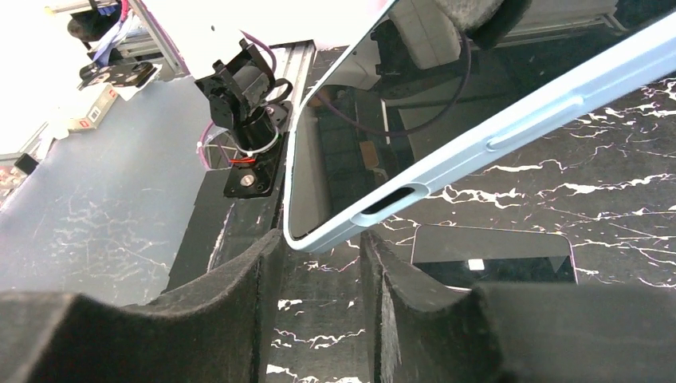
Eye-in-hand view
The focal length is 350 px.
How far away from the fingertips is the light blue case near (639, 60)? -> 117 mm
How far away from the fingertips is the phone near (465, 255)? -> 248 mm
